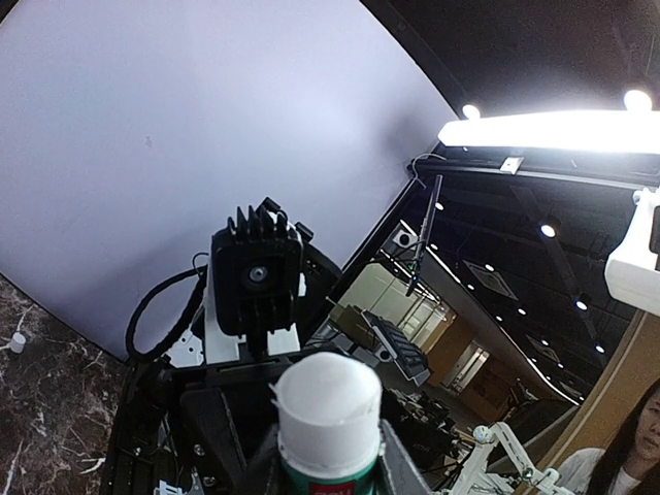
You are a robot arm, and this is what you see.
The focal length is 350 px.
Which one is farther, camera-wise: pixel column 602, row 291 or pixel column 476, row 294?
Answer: pixel column 476, row 294
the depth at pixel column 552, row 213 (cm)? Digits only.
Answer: 300
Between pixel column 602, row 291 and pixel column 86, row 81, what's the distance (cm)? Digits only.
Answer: 463
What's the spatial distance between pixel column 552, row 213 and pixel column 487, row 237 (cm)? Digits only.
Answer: 131
